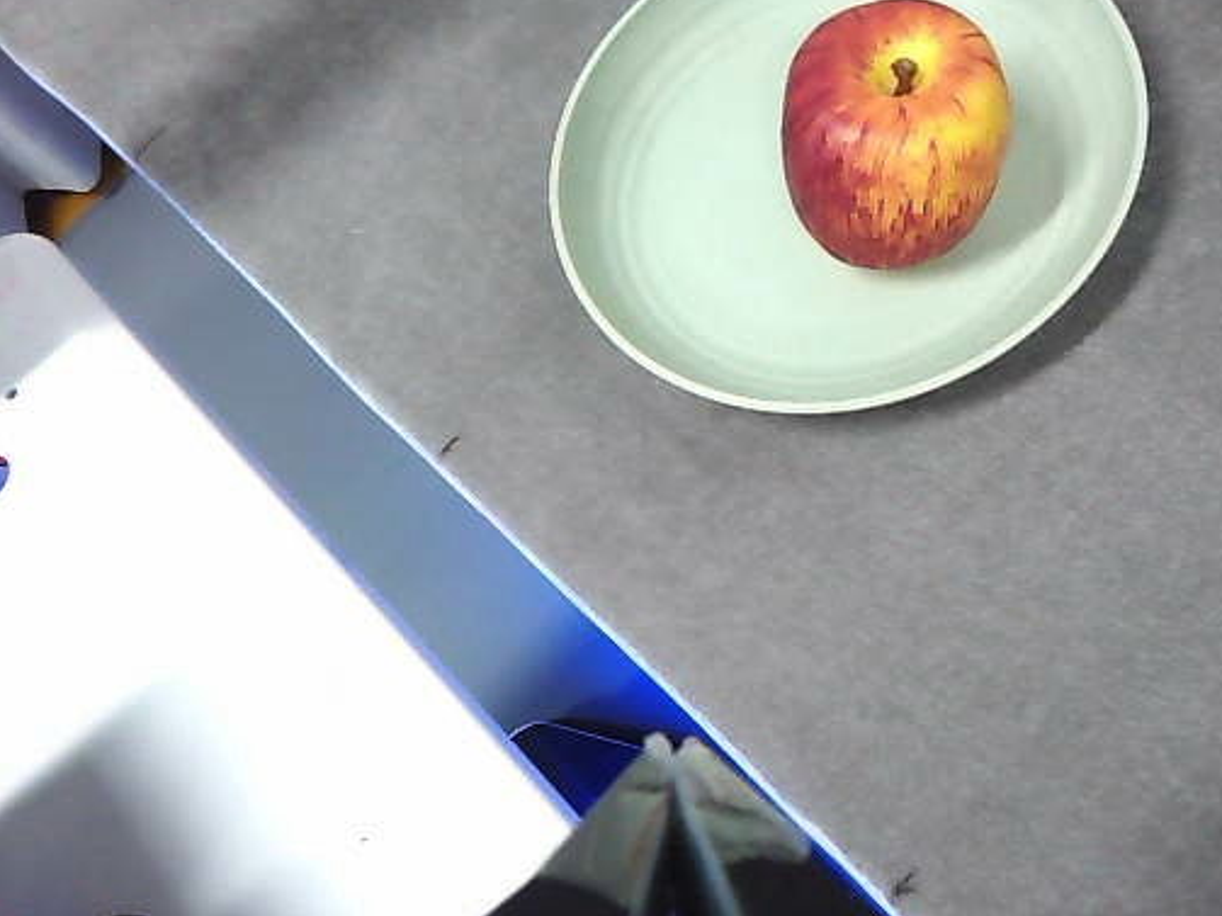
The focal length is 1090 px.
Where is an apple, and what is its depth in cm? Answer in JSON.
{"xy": [895, 129], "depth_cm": 31.5}
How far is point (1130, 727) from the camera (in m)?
0.32
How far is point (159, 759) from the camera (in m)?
0.39
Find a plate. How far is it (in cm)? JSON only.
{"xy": [691, 258], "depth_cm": 40.0}
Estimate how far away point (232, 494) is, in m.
0.41
